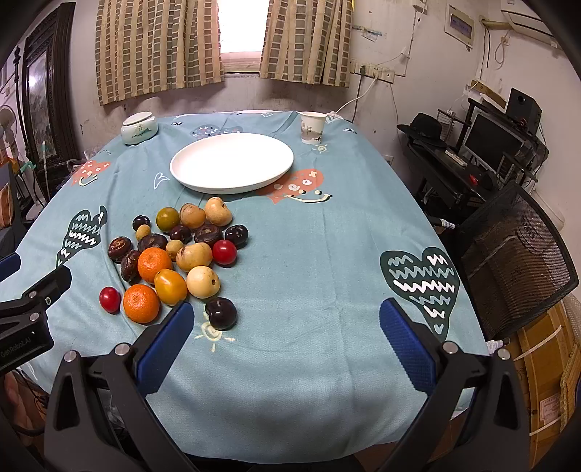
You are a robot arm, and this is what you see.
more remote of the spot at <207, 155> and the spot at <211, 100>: The spot at <211, 100>
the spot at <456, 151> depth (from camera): 110.6 cm
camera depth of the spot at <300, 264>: 28.5 cm
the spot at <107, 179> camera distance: 40.1 cm
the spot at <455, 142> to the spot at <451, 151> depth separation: 19.6 cm
